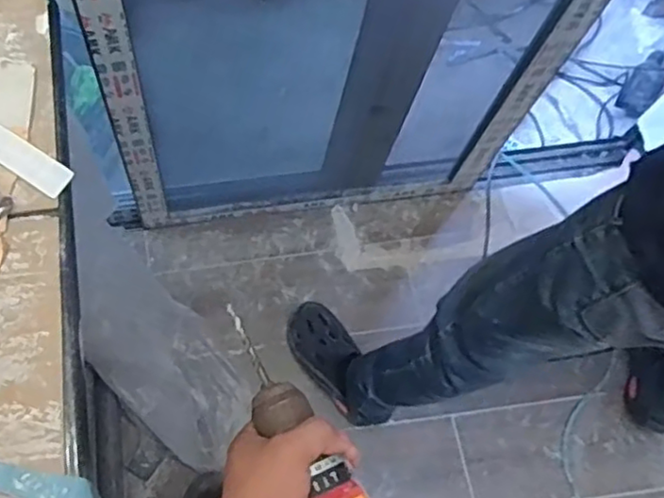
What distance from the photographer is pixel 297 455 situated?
40.1cm

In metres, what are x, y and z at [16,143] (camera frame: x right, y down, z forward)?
(-0.258, -0.088, 0.500)

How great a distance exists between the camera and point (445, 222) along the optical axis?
155.6 cm

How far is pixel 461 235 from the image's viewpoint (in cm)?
154.1

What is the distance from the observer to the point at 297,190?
1500 millimetres

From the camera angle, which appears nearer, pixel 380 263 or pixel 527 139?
pixel 380 263

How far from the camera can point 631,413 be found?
1.44 metres

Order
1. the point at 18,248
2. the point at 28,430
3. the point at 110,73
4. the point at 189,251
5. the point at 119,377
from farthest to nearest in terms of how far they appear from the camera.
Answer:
the point at 189,251 → the point at 119,377 → the point at 110,73 → the point at 18,248 → the point at 28,430

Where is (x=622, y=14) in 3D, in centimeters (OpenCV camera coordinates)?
(76.1, -62.9, 203.8)

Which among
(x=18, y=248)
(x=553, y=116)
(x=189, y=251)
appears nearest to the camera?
(x=18, y=248)

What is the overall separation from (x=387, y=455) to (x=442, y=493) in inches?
4.99

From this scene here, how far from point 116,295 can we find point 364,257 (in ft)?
1.89

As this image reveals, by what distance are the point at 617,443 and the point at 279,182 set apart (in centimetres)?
87.5

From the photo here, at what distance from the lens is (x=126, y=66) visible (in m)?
0.95

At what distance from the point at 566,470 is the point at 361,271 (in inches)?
22.34

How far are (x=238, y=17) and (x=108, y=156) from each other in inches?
25.40

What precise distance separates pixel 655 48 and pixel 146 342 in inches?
61.95

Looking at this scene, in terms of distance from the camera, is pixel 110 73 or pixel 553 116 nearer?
pixel 110 73

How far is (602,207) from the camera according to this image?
777 millimetres

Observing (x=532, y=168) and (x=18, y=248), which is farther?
(x=532, y=168)

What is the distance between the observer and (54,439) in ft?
1.40

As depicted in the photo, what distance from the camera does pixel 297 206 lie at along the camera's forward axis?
4.920ft

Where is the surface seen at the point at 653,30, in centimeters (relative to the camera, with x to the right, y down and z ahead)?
(82.7, -57.2, 200.7)
